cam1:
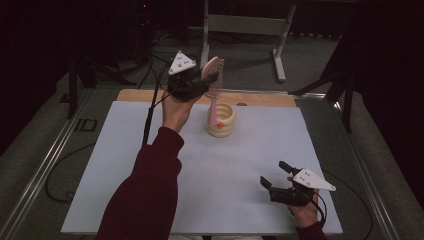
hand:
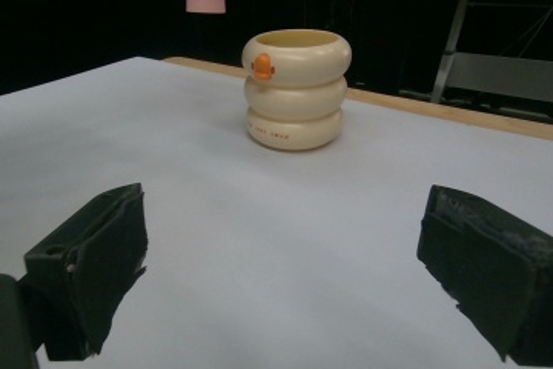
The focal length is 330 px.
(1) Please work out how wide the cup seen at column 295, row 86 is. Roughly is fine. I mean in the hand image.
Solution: ~94 mm.
